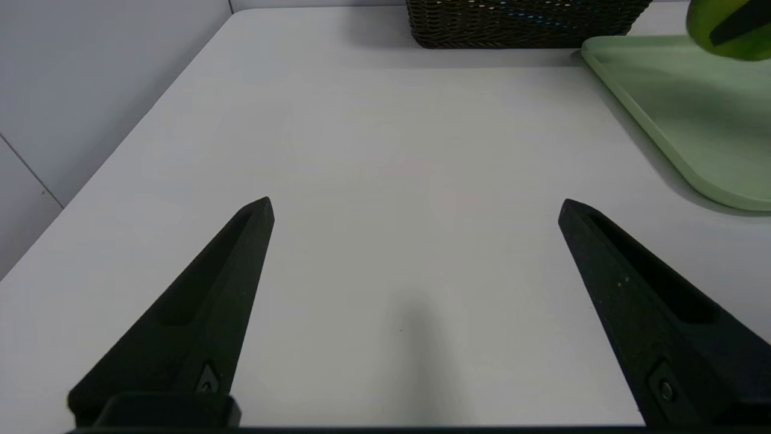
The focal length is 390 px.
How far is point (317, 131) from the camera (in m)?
0.325
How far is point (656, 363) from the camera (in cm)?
7.8
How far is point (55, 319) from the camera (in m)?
0.203
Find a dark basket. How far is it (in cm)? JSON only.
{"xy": [450, 23], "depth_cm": 41.0}
